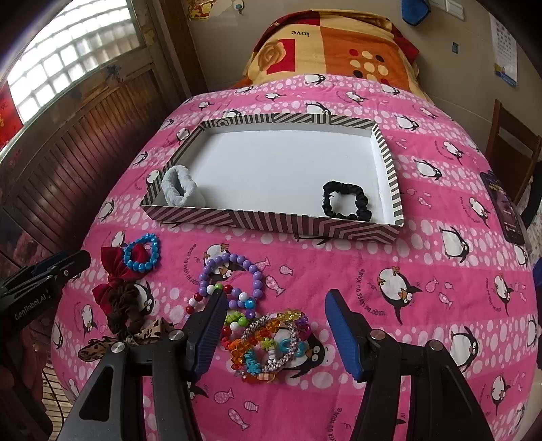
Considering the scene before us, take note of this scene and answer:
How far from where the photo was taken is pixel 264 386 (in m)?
0.15

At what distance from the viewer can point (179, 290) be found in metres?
0.21

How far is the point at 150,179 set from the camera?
0.33 meters

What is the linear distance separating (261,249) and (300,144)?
0.20 m

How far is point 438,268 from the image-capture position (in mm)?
182

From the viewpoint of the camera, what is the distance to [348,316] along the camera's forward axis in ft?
0.29

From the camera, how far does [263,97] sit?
41.4cm

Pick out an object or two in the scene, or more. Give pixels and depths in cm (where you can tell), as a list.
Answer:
- black scrunchie [346, 200]: 24.2 cm
- purple bead bracelet [234, 275]
- brown scrunchie [125, 305]: 18.1 cm
- red bow [115, 271]: 21.5 cm
- pale blue fluffy band [180, 188]
- leopard-print bow [102, 346]

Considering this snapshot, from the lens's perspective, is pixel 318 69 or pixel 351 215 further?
pixel 318 69

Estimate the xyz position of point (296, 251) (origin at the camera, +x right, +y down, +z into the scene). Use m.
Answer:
(0.025, 0.012, 0.219)

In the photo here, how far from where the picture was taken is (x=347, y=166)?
275 millimetres

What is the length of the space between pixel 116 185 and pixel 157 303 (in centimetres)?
30.2

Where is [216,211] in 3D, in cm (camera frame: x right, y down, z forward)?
(-6.0, -3.1, 21.5)

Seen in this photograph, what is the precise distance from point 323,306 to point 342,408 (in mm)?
102

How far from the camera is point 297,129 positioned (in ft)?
1.10

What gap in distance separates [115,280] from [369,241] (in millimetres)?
310

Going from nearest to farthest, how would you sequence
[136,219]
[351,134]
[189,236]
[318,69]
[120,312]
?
1. [120,312]
2. [189,236]
3. [136,219]
4. [351,134]
5. [318,69]
